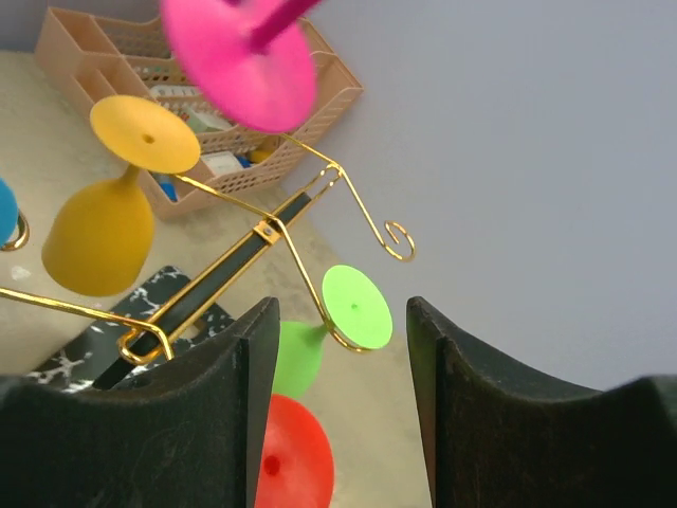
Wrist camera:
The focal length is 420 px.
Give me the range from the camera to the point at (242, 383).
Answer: Close to 9.4 cm.
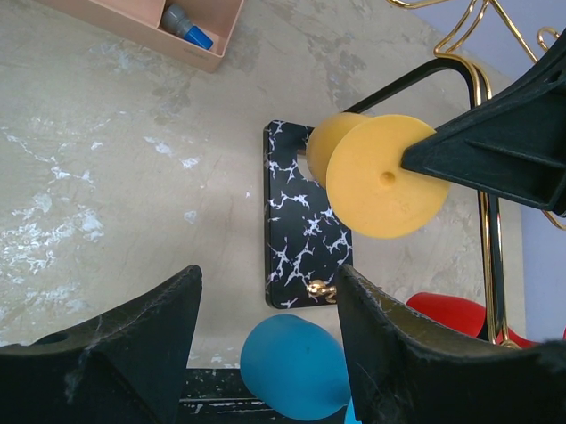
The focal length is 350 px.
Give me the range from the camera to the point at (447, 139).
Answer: Close to 19.2 cm.
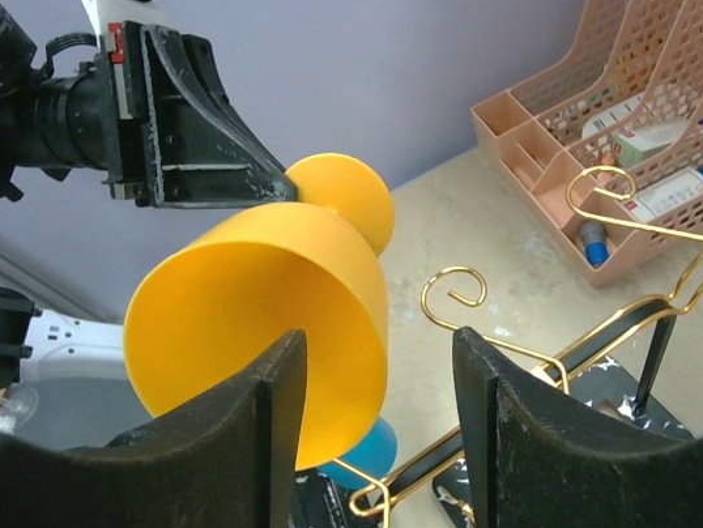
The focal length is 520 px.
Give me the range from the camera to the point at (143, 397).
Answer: Close to 16.7 cm.
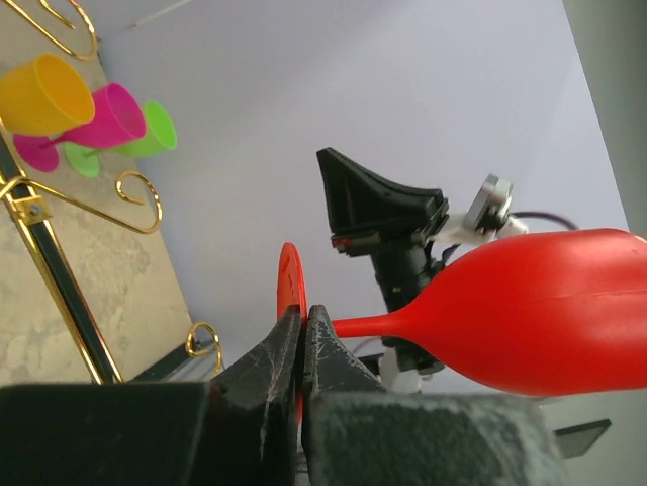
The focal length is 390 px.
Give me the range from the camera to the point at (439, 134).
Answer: Close to 79.8 cm.
